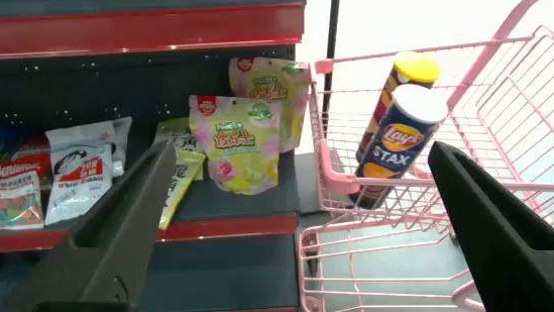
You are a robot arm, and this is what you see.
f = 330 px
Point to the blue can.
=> (397, 146)
